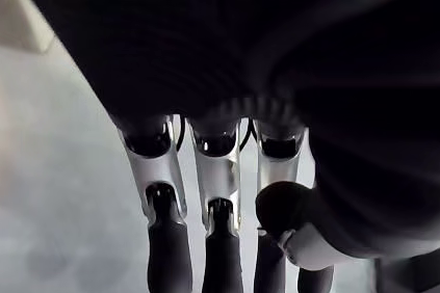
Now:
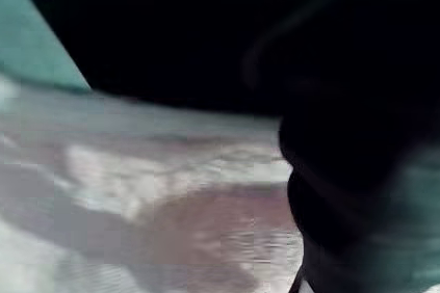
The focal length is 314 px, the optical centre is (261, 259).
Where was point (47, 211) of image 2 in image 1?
out of view
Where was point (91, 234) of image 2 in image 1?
out of view
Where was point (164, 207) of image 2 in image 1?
out of view
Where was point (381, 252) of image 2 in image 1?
on the gripper
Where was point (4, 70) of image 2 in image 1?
out of view
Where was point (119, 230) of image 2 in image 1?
out of view
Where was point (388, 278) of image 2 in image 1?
on the gripper
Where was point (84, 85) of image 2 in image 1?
out of view
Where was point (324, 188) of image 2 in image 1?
on the gripper
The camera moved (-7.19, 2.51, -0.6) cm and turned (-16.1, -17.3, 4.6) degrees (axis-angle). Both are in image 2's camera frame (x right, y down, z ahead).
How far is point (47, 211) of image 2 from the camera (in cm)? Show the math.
Match in image 1: out of view, so can't triangulate
Depth ≈ 16.1 cm
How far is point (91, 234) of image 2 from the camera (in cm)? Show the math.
Match in image 1: out of view, so can't triangulate
Depth ≈ 15.5 cm
